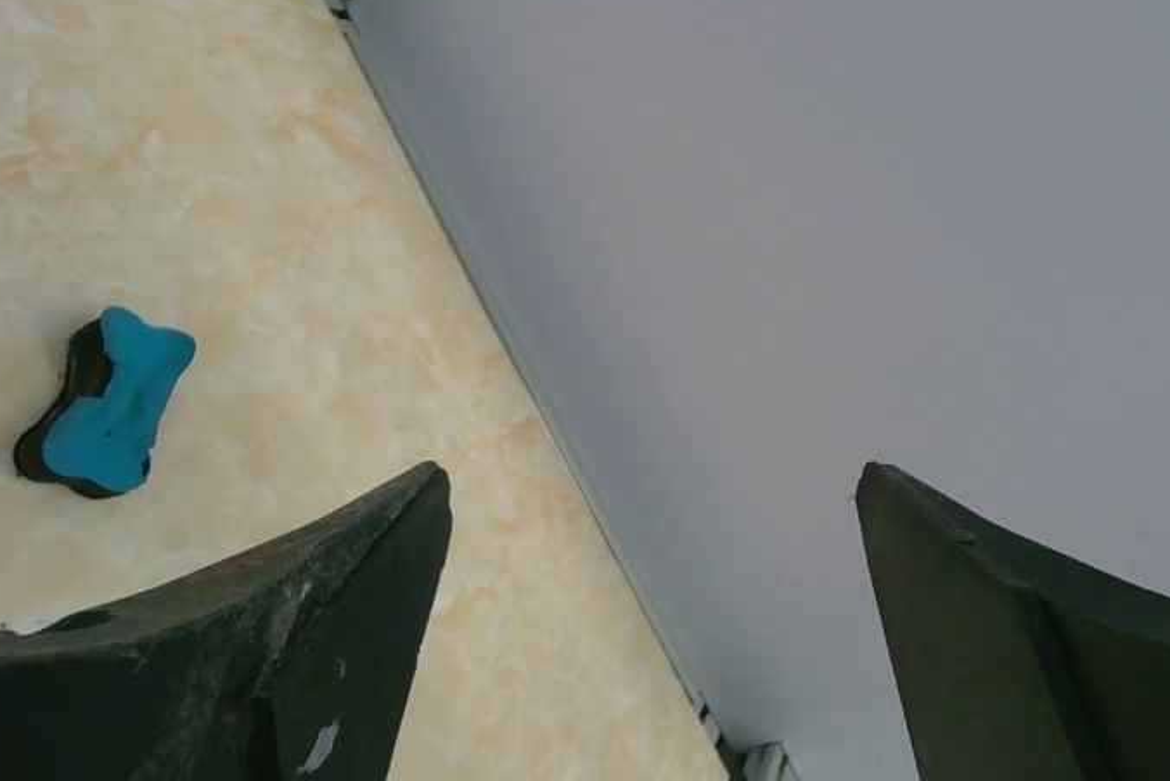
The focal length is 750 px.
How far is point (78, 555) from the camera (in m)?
0.276
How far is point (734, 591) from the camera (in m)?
0.622
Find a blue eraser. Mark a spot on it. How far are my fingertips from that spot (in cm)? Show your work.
Where the fingertips would meet: pixel (659, 474), depth ≈ 14.9 cm
Blue eraser: pixel (104, 400), depth ≈ 28.2 cm
Ahead = object depth - fingertip depth = 28.2 - 14.9 = 13.3 cm
Right of the fingertips ≈ -21.5 cm
Down from the fingertips ≈ -0.9 cm
Distance = sqrt(ahead^2 + right^2 + down^2) = sqrt(13.3^2 + (-21.5)^2 + (-0.9)^2) = 25.3 cm
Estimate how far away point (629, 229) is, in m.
0.556
